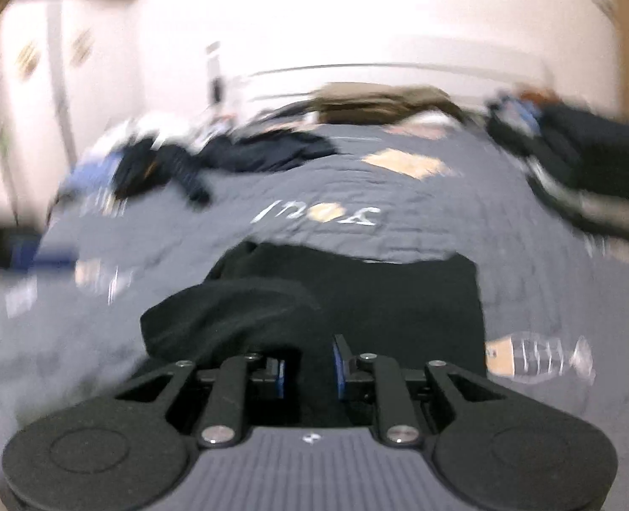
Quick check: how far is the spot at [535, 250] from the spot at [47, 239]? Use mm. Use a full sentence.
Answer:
The 3D distance between the spot at [535, 250] and the spot at [47, 239] comes to 1001 mm.
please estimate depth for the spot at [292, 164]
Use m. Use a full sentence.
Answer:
In this image, the depth of the spot at [292, 164] is roughly 0.810 m.
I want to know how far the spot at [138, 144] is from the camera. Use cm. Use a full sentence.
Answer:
Looking through the camera, the spot at [138, 144] is about 77.9 cm away.
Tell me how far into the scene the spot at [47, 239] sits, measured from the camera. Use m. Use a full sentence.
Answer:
The distance from the camera to the spot at [47, 239] is 0.568 m.
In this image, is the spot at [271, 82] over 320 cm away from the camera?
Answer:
no
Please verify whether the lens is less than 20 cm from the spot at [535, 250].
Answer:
no
